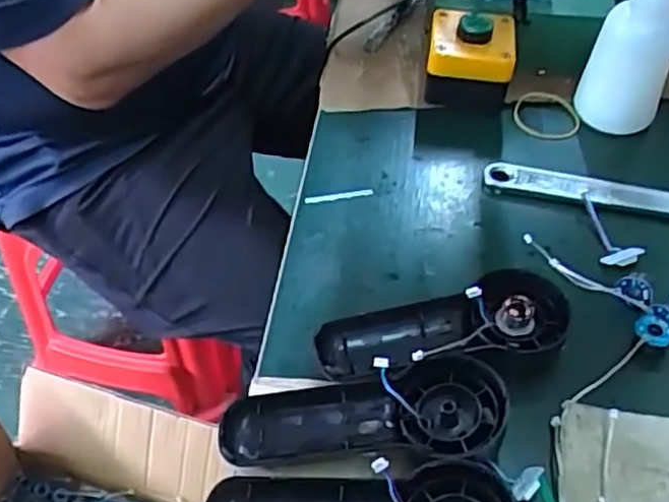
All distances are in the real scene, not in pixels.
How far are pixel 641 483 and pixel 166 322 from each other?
0.534 m

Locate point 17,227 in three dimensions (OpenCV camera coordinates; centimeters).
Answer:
(-35.0, -2.6, 79.5)

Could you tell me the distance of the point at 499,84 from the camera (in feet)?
1.932

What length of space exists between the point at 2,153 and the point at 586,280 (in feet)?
1.987

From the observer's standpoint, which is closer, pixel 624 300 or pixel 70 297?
pixel 624 300

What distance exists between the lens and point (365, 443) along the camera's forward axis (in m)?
0.382

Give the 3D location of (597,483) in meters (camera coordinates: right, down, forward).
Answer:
(0.139, 0.123, 0.379)

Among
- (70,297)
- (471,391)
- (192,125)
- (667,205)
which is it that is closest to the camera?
(471,391)

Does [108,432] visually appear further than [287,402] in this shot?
Yes

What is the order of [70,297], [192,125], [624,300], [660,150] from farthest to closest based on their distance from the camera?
[70,297]
[192,125]
[660,150]
[624,300]

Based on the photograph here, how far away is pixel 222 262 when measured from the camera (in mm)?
706

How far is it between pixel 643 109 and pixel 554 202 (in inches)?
4.90

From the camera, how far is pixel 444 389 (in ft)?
1.305

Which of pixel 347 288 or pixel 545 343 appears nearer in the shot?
pixel 545 343

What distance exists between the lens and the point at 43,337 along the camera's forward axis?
3.895ft

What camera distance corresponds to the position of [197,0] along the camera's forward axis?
61.1 centimetres

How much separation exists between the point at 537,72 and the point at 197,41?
0.302 metres

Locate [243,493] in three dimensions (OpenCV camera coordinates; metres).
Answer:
(-0.046, 0.123, 0.365)

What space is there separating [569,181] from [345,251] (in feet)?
0.581

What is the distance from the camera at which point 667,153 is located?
1.970ft

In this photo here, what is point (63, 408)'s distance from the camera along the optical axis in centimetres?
88.8

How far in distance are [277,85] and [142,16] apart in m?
0.357

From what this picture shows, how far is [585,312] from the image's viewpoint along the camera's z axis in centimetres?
47.4
